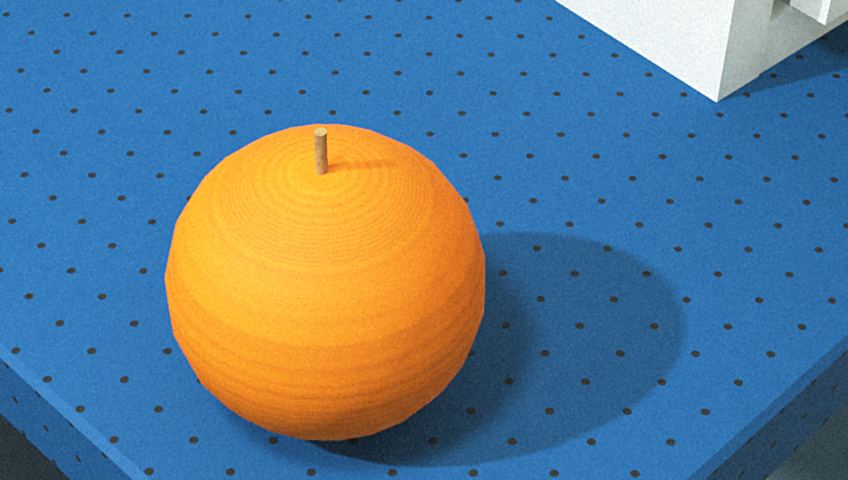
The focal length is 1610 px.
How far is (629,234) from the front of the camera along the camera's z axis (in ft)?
1.310

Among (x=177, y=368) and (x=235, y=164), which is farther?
(x=177, y=368)

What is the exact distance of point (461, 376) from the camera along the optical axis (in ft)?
1.198

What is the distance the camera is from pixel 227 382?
1.060ft

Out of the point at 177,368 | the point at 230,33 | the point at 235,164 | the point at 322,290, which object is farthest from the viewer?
the point at 230,33

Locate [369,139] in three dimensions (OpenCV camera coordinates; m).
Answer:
(-0.011, -0.021, 0.333)

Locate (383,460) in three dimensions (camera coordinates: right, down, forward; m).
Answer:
(-0.009, 0.047, 0.347)

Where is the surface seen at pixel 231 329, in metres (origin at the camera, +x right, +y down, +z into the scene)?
(-0.038, 0.017, 0.315)

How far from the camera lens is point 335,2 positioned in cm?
46.9

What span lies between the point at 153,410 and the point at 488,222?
98mm

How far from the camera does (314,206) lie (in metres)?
0.315

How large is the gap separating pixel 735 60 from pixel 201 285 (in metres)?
0.180

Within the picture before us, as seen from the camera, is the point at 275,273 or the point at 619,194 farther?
the point at 619,194

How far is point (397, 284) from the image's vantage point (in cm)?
31.3

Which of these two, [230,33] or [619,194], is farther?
[230,33]

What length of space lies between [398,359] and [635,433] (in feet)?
0.216

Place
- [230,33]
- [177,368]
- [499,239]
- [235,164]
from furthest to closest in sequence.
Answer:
[230,33] → [499,239] → [177,368] → [235,164]

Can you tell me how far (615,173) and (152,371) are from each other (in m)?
0.131

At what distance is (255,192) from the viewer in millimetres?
319

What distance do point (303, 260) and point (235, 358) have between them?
0.98 inches

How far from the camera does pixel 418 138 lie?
425 mm

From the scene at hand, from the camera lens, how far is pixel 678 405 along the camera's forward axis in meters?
0.360

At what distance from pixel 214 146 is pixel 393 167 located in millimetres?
108
